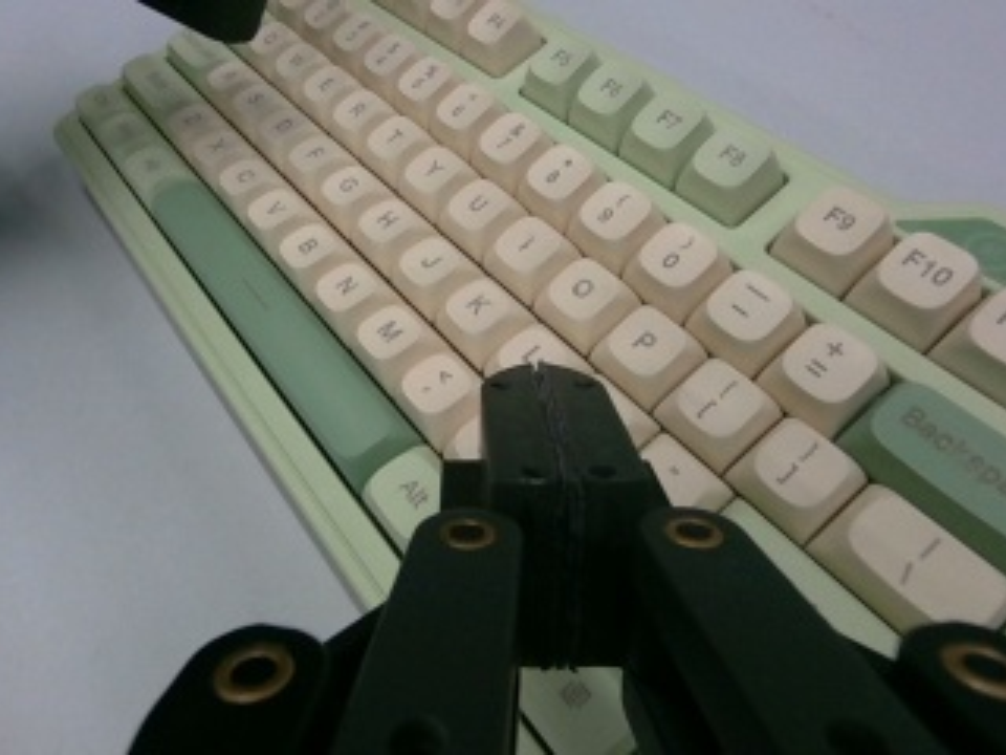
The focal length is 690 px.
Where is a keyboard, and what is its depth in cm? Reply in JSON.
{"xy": [425, 199], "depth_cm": 17.7}
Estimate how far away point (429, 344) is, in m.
0.155
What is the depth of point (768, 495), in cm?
12.2
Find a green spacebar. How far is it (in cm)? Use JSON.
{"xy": [359, 429], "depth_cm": 14.7}
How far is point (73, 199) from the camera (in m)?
0.251
